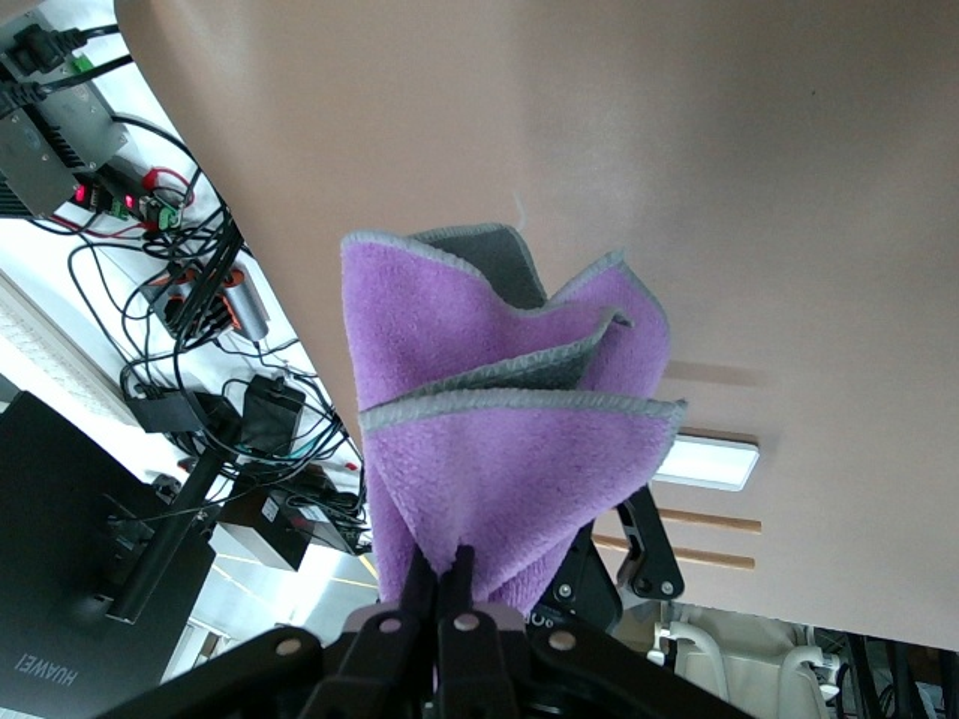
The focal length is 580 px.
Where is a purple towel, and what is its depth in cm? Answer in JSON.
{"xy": [511, 420], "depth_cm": 14.9}
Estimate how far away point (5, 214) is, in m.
0.516
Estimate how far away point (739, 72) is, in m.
0.381
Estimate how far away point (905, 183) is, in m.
0.414
